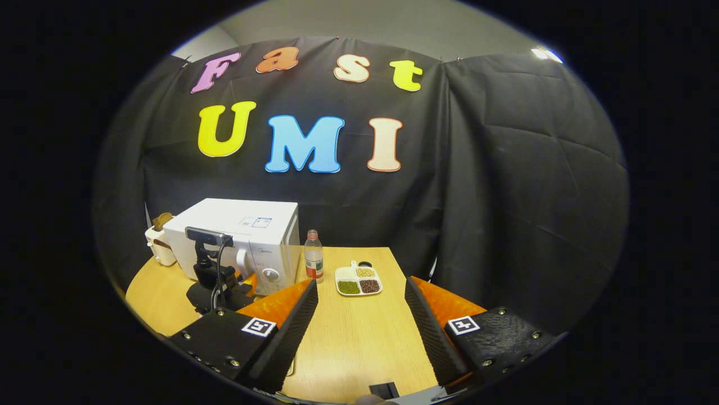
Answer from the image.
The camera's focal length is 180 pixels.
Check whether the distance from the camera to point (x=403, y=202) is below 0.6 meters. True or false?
False

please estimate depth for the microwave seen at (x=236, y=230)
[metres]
The camera is 0.370 meters from the microwave seen at (x=236, y=230).

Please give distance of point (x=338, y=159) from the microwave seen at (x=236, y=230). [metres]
roughly 0.553 meters

